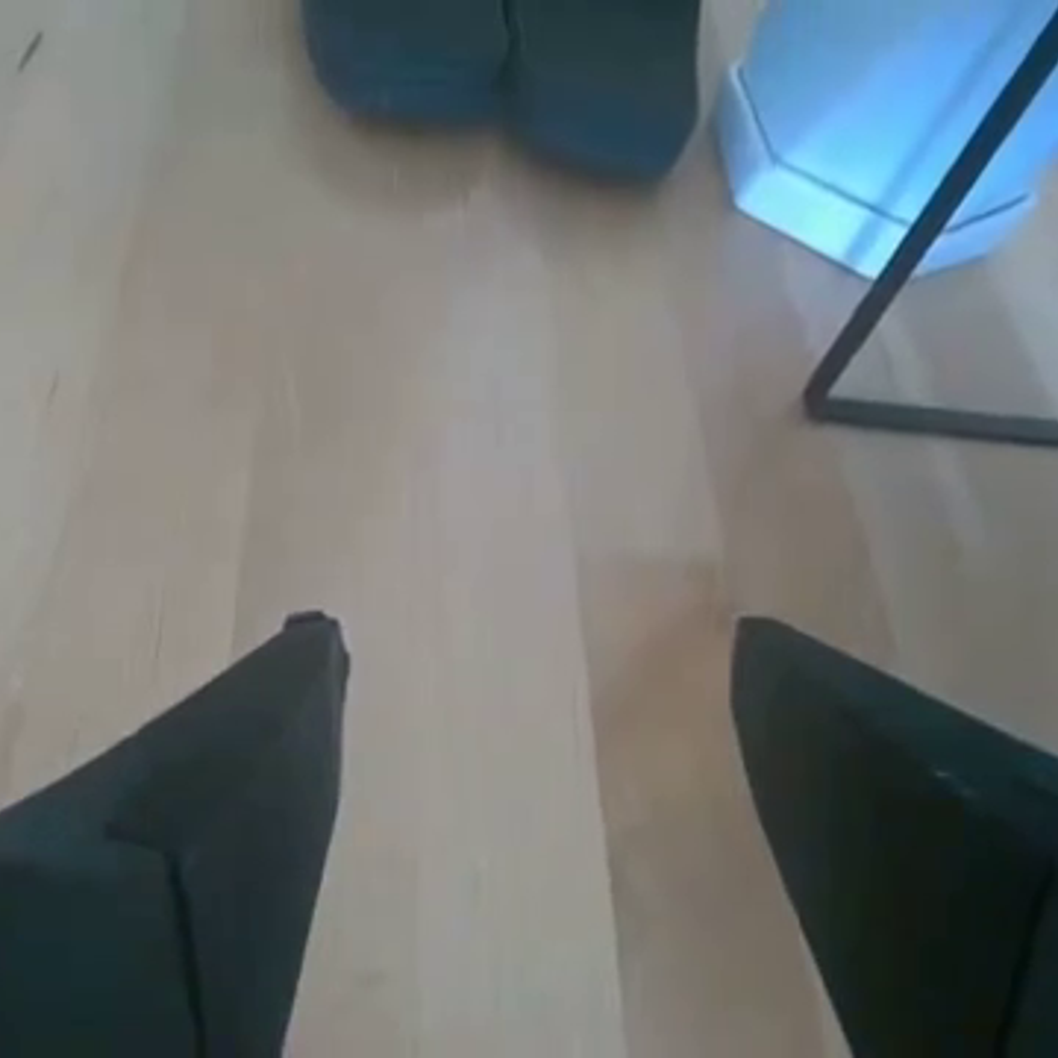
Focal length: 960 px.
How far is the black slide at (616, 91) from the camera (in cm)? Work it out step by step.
True size ≈ 7.3 cm
Edges: (509, 91), (695, 91)
Apparent size = 695 − 509 = 186 px
Depth = focal length × true size ÷ apparent size = 960 × 7.3 ÷ 186 = 37.7 cm
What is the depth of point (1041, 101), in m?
0.31
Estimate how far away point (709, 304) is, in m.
0.35
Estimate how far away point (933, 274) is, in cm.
37.9
